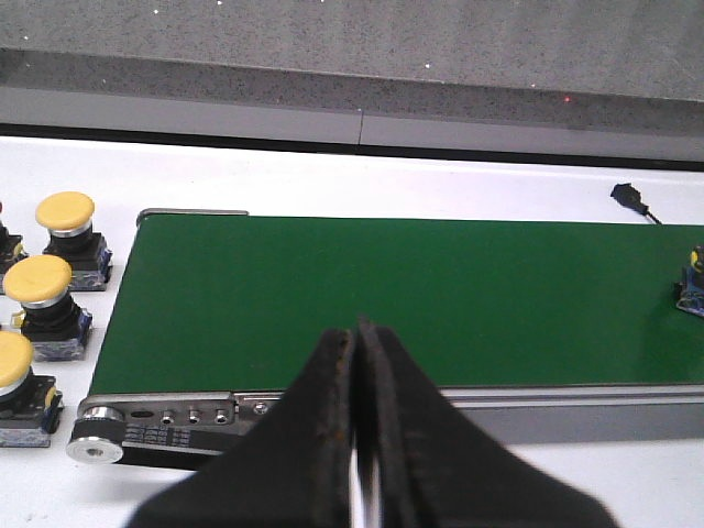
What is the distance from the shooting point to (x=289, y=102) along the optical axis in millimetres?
556

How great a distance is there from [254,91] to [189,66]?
65mm

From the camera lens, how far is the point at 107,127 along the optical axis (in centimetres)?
57.0

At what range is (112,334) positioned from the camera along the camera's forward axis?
32.1 centimetres

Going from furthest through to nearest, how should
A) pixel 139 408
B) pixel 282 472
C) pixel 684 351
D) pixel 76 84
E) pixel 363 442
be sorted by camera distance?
pixel 76 84 → pixel 684 351 → pixel 139 408 → pixel 363 442 → pixel 282 472

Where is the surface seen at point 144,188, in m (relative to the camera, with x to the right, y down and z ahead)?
(-0.201, -0.049, 0.522)

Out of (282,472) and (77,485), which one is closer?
(282,472)

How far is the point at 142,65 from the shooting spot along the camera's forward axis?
0.517m

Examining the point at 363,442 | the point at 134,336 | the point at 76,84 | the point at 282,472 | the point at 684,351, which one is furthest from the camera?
the point at 76,84

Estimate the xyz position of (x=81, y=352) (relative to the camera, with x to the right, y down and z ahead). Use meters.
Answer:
(-0.189, 0.079, 0.378)

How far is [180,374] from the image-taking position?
1.001 feet

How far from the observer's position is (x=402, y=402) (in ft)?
0.265

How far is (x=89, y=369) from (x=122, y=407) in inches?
4.20

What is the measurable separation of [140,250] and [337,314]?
14.3cm

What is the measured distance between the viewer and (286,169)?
0.568 metres

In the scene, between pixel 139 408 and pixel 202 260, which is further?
pixel 202 260

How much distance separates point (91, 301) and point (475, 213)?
358mm

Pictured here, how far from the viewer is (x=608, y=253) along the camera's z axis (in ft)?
1.371

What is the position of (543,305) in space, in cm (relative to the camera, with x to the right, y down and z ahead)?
(13.1, 4.5, 37.2)

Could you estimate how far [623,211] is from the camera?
22.62 inches

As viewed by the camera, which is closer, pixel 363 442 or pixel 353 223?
pixel 363 442

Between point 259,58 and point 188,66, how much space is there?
0.068m

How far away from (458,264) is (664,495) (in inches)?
7.82
